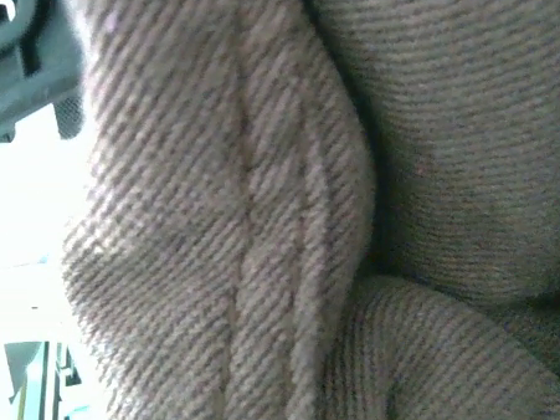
Could you estimate how far the spot at pixel (29, 307) is from the camera? Round it.
Somewhere near 16 inches.
Please tell me the depth of the spot at pixel (47, 413) as seen from the camera. Round it.
136 inches.
How far away does the spot at pixel (427, 129) sit from the point where this was shot? Round it.
It's roughly 3 inches from the lens.
Let me know the depth of the spot at pixel (359, 234). Round it.
Estimated at 3 inches.
What depth does the camera see the spot at pixel (340, 397) at? Round it.
3 inches, roughly.
1.6 inches — is the spot at pixel (322, 29) closer than that to the camera?
no
